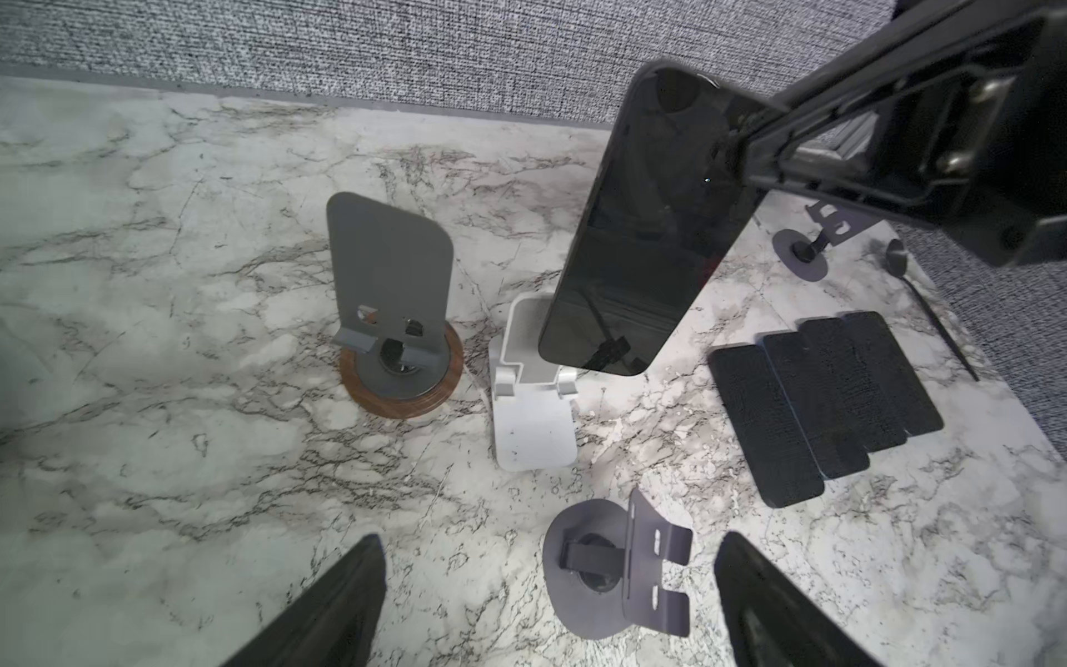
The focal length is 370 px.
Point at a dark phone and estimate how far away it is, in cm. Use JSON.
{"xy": [668, 209], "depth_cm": 16.6}
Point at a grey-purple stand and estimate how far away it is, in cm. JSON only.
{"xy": [606, 552], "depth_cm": 25.2}
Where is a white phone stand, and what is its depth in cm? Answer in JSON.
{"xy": [535, 387], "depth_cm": 32.0}
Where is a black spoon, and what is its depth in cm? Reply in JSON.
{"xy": [895, 253], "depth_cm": 54.6}
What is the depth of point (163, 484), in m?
0.235
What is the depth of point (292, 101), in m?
0.402
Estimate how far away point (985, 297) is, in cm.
57.0
